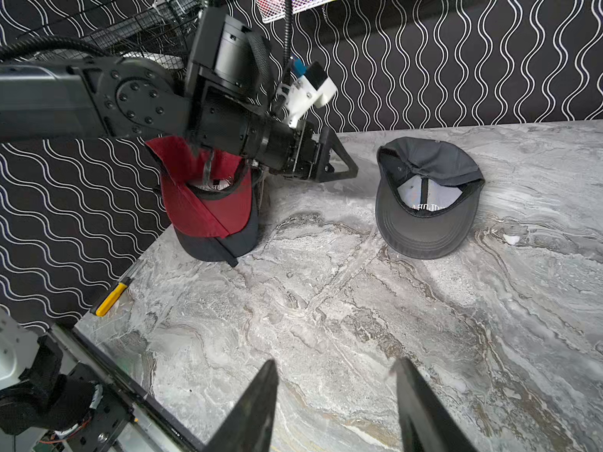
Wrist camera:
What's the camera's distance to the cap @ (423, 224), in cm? 44.7
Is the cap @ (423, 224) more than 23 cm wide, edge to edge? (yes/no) no
